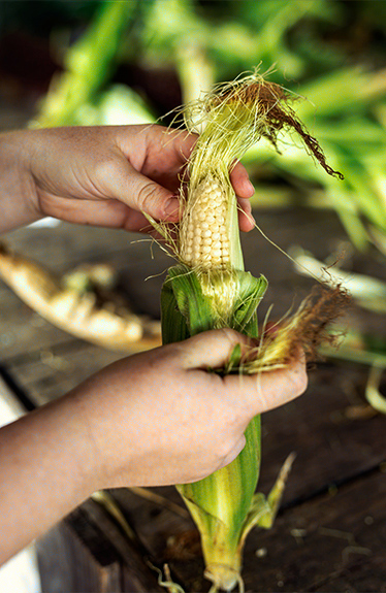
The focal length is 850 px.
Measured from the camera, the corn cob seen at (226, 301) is 486mm away.
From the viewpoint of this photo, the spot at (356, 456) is 624mm away.
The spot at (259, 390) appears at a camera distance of 451mm.
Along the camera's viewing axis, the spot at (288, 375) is 459mm out.
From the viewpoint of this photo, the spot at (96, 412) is 428mm away.
